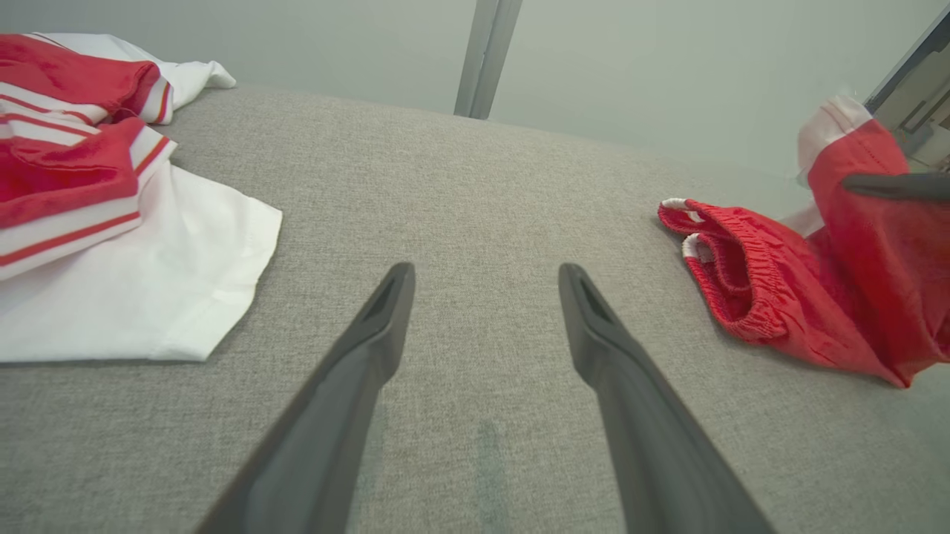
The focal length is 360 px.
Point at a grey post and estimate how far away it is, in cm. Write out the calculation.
Pixel: (483, 59)
Edge pixels: (466, 52), (503, 60)
Span in the image = √((503 − 466)² + (60 − 52)²) = 38 px
Actual span ≈ 7.0 cm
Distance from the camera = focal length × actual span / span in the image = 360 × 7.0 / 38 = 66.3 cm
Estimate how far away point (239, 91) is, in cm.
31.8
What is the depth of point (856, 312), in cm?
22.1
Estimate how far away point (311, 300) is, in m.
0.17
